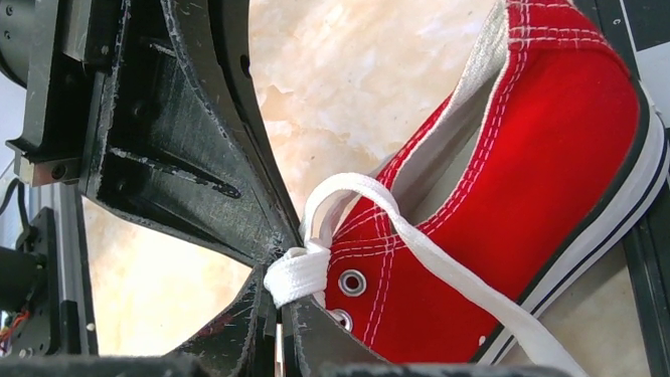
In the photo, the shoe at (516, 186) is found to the right of the gripper.
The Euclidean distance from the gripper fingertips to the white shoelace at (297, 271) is 23 mm.
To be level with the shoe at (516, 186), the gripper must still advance 15 mm.
